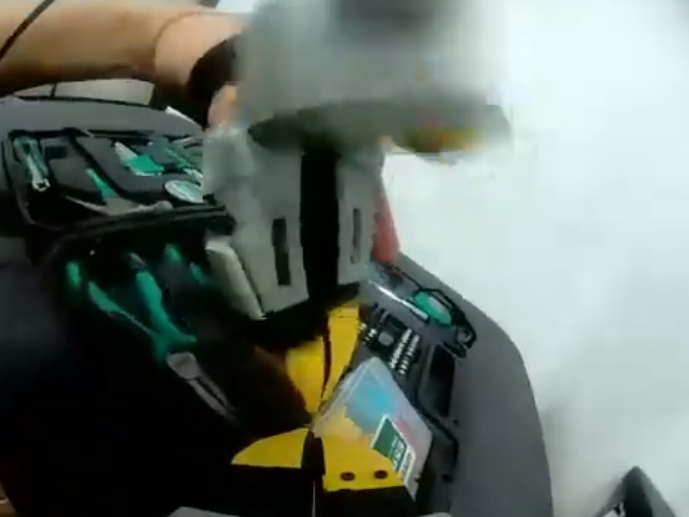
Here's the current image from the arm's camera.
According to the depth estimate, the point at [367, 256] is 149 mm from the camera.
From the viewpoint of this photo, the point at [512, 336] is 622 mm away.
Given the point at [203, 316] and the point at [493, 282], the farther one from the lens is the point at [493, 282].
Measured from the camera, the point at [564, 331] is 570 mm away.
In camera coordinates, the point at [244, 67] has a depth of 74 mm.
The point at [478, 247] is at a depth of 627 mm.
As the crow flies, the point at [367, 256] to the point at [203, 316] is 105 mm.
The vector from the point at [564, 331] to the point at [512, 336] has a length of 132 mm.
